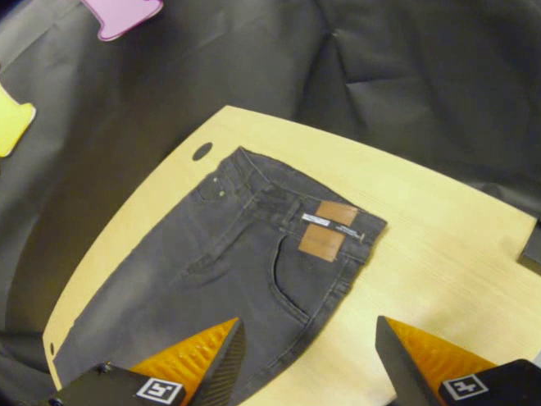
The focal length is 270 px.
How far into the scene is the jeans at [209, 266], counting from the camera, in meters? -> That's 0.299 m.
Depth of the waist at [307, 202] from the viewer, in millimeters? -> The waist at [307, 202] sits about 277 mm away.
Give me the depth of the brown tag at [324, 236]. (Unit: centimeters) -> Somewhere near 23.8 cm.
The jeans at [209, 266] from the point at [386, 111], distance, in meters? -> About 0.757 m.
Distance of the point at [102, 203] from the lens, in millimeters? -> Close to 575 mm.
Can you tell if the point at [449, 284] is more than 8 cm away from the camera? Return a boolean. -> true
